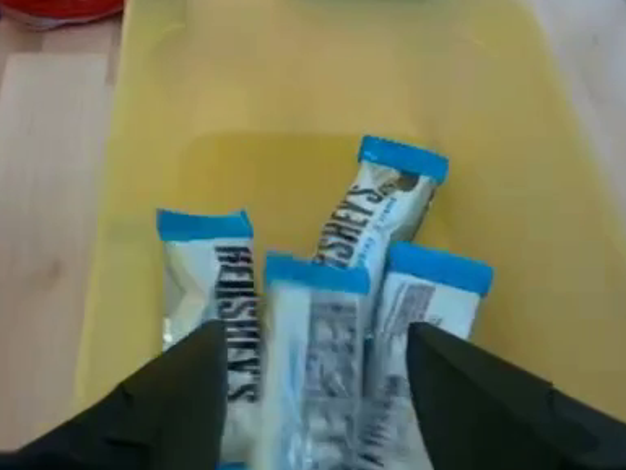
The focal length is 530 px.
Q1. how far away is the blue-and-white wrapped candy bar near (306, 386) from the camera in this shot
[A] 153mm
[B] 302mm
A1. [A]

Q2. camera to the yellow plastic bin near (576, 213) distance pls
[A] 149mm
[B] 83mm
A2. [A]

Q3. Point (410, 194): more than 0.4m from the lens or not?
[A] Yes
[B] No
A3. [B]

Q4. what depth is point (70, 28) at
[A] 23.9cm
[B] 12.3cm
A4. [A]

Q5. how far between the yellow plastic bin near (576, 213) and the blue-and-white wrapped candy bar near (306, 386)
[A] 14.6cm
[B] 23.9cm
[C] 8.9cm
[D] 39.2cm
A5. [C]

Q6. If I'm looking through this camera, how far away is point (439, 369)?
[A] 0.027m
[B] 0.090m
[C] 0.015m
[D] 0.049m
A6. [B]

